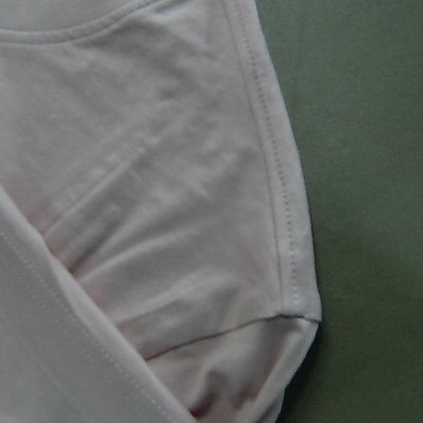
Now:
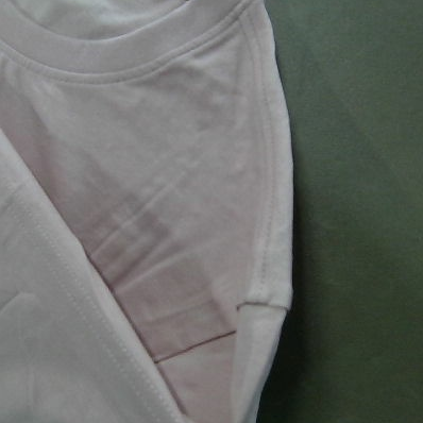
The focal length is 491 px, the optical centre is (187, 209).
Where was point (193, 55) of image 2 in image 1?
[155, 10]
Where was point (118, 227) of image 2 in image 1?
[60, 217]
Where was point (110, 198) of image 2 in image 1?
[51, 181]
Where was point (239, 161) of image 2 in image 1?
[209, 136]
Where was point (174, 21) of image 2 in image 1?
out of view
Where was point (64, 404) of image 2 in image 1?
out of view
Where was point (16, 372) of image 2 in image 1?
out of view
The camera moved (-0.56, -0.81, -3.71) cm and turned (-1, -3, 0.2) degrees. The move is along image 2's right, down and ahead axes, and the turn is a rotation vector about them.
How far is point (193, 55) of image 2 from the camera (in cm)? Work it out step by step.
Same point in image 1: (155, 10)
Lens distortion: small
Corrected for the turn = (155, 10) rotated by (1, 3, -0.2) degrees = (180, 0)
Shift in y = 0 - 55 = -55 px
Pixels from centre = 0 - 209 = -209 px
Depth = (focal length · move down - pixels from centre · move ahead) / shift = (491 · (-0.81) - (-209) · (-3.71)) / (-55) = (-397.71 - 775.39) / (-55) = -1173.1 / (-55) = 21.3 cm
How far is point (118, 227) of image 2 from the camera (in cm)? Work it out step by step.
Same point in image 1: (60, 217)
Lens distortion: small
Corrected for the turn = (60, 217) rotated by (1, 3, -0.2) degrees = (87, 209)
Shift in x = 87 - 118 = -31 px
Pixels from centre = 87 - 187 = -100 px
Depth = (focal length · move right - pixels from centre · move ahead) / shift = (491 · (-0.56) - (-100) · (-3.71)) / (-31) = (-274.96 - 371) / (-31) = -645.96 / (-31) = 20.8 cm
